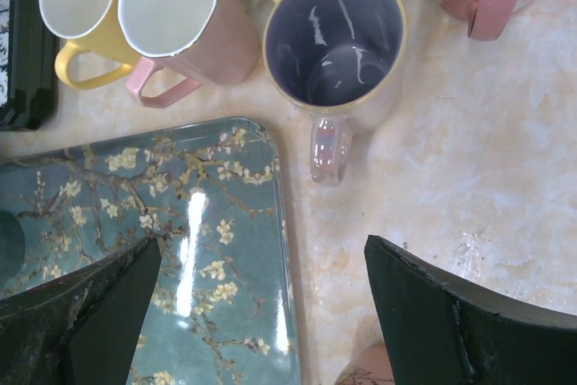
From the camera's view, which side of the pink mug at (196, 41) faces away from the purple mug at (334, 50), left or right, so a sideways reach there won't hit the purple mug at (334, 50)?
left
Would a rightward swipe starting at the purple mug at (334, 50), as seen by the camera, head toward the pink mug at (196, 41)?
no
